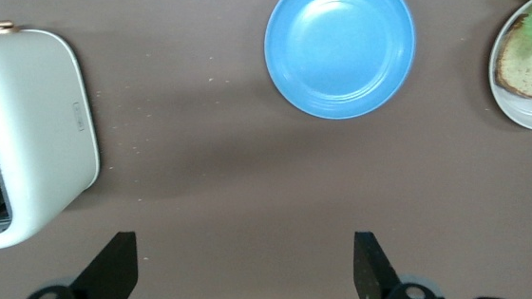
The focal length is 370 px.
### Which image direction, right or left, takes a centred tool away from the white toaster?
Right

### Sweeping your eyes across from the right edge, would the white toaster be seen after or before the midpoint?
After

